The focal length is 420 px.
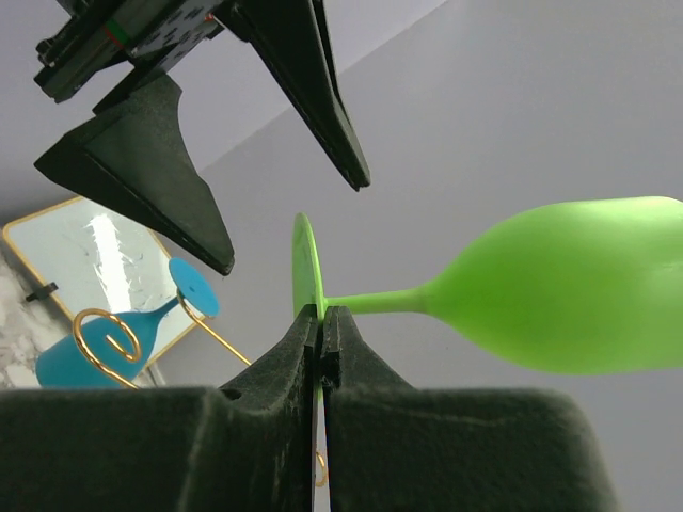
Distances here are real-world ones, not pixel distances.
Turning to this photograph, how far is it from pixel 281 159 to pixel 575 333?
76.2 cm

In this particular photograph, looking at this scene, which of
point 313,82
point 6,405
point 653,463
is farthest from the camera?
point 653,463

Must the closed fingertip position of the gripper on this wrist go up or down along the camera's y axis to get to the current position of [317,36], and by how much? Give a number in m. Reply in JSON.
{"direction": "up", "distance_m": 0.085}

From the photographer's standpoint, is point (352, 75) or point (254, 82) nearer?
point (254, 82)

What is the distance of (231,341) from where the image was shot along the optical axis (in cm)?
80.6

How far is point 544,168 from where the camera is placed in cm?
74.7

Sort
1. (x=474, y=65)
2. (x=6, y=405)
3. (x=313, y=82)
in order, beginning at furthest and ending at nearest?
(x=474, y=65), (x=313, y=82), (x=6, y=405)

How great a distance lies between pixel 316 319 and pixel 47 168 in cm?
11.2

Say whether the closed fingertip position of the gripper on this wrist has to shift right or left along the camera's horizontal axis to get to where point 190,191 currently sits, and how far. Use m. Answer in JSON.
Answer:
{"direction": "left", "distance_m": 0.058}

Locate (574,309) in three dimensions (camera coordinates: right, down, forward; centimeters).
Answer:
(8.8, 2.0, 15.8)

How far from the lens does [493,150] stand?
0.772 meters

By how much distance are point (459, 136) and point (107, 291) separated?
68.2 centimetres

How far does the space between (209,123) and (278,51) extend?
71.0cm

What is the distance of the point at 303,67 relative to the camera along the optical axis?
0.131 m

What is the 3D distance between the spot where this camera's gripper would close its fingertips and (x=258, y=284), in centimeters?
68.6

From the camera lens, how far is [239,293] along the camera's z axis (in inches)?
32.19

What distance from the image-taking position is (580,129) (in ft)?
2.440

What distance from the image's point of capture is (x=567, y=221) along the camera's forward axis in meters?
0.168

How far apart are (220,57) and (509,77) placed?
52.5 centimetres

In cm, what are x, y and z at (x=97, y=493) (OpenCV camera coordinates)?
(-1.7, 1.7, 2.9)

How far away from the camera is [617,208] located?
17.5 centimetres

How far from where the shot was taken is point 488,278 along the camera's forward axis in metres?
0.167

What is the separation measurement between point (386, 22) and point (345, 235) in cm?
42.1

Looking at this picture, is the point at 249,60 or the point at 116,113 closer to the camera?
the point at 116,113

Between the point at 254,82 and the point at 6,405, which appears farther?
the point at 254,82

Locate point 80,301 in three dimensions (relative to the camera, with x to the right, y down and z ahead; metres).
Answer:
(-0.413, 0.068, 0.654)

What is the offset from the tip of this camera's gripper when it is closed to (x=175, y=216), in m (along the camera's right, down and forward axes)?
(-0.059, -0.035, 0.014)
